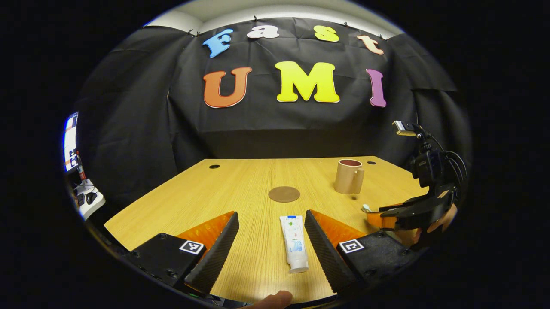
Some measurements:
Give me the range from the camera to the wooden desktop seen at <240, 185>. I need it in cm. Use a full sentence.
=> The z-distance from the camera to the wooden desktop seen at <240, 185> is 42.6 cm.
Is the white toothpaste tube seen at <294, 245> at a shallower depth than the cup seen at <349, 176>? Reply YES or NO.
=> YES.
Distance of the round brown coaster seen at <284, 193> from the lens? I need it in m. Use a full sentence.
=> The round brown coaster seen at <284, 193> appears at a camera distance of 0.372 m.
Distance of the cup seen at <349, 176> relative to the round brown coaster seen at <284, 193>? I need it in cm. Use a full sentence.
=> Taking depth into account, the round brown coaster seen at <284, 193> and the cup seen at <349, 176> are 18.6 cm apart.
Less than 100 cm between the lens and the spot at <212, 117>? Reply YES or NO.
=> YES.
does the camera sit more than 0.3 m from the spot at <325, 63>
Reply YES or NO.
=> YES.
